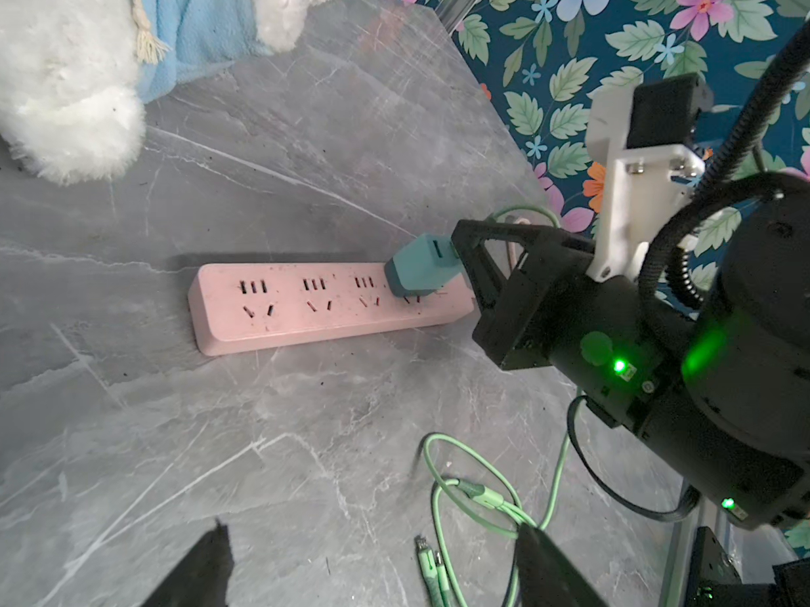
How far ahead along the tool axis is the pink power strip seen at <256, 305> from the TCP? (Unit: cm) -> ~16.2 cm
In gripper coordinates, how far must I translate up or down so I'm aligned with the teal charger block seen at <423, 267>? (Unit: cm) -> down 3.0 cm
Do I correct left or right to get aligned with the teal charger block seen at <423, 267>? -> right
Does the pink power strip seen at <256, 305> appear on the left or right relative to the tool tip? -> left
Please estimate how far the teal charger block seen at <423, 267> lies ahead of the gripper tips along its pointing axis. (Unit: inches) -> ~8.7 in
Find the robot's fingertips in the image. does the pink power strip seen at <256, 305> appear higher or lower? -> higher
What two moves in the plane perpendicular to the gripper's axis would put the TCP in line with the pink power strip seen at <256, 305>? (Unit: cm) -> left 7.2 cm and down 2.8 cm
